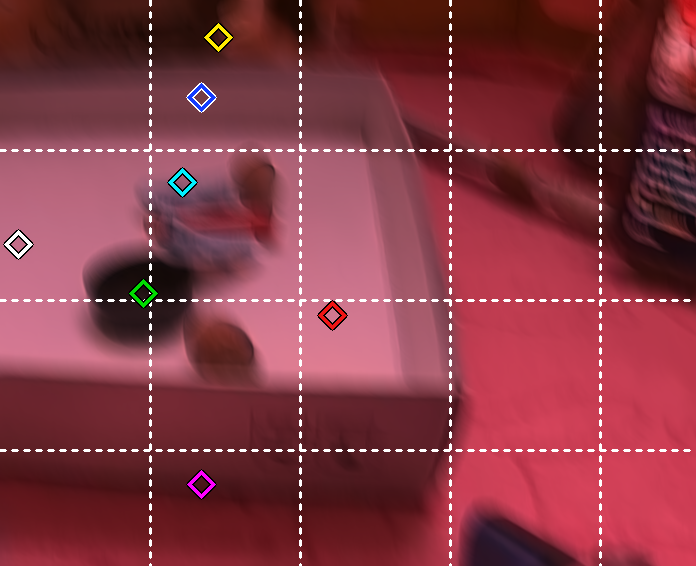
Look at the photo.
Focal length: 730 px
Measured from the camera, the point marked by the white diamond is ten inches away.
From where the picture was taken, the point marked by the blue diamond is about thirteen inches away.
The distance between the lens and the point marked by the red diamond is nine inches.
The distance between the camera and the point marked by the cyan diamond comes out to twelve inches.
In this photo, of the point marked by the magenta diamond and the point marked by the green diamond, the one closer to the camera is the point marked by the magenta diamond.
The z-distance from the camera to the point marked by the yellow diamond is sixteen inches.
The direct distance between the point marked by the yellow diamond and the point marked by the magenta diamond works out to twelve inches.
